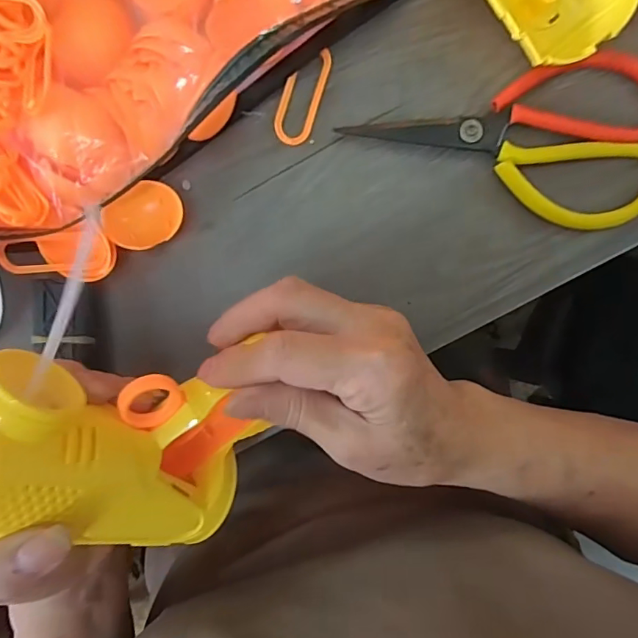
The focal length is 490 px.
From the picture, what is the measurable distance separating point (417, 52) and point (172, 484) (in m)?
0.263

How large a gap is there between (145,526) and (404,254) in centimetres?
19.9

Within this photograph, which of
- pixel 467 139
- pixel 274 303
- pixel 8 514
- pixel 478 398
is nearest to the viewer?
pixel 8 514

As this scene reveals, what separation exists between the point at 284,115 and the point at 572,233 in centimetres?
17.6

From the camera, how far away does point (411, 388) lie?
0.178m

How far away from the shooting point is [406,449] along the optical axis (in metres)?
0.185

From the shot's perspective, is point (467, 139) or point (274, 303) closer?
point (274, 303)

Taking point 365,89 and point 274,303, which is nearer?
point 274,303

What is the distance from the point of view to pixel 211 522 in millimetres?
215

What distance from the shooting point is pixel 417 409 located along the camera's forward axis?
18.2cm

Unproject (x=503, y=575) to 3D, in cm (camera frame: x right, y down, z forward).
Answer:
(7.6, 10.6, 19.0)

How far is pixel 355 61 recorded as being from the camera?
29.0 cm

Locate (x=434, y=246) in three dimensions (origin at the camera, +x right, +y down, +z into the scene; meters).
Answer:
(0.067, -0.040, 0.291)

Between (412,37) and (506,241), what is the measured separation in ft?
0.408

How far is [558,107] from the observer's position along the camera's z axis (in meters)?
0.293

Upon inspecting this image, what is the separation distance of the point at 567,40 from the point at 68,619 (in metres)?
0.395

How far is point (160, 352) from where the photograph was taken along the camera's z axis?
0.314 metres

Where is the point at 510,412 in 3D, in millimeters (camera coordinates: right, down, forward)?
(91, 46, 228)

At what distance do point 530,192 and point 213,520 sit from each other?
0.791ft

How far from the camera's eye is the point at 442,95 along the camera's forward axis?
11.52 inches

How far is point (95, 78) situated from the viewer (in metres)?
0.267

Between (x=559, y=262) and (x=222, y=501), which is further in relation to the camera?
(x=559, y=262)

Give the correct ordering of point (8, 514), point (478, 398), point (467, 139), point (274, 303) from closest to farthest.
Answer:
point (8, 514) < point (274, 303) < point (478, 398) < point (467, 139)
